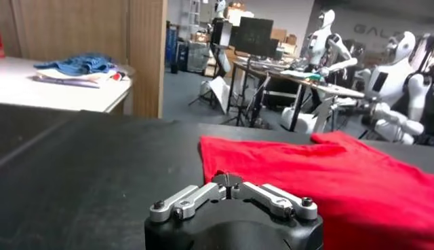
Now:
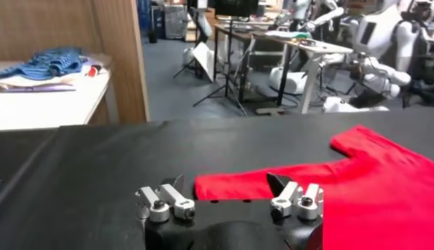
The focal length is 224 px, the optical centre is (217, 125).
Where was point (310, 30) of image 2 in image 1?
[324, 75]
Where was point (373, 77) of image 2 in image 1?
[385, 123]
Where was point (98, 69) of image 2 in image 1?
[122, 76]
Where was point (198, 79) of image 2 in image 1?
[211, 109]
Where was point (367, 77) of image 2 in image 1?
[378, 122]
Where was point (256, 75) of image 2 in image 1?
[268, 113]
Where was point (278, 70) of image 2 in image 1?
[290, 110]
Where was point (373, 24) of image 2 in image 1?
[386, 74]
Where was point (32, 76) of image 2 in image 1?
[65, 71]
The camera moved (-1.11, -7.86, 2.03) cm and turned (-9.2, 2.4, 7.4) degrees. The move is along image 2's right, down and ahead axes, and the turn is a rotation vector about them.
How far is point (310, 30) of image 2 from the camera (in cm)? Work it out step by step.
In image 1: (324, 75)
Lens distortion: small
Corrected for the turn = (324, 75) rotated by (9.2, -2.4, -7.4) degrees = (308, 23)
Shift in y = 23 - 30 = -7 px, too small to triangulate
Estimated depth ≈ 237.5 cm
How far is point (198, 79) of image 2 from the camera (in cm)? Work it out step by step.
In image 1: (211, 109)
Lens distortion: small
Corrected for the turn = (211, 109) rotated by (9.2, -2.4, -7.4) degrees = (197, 74)
Shift in y = 74 - 79 = -5 px, too small to triangulate
Estimated depth ≈ 327.2 cm
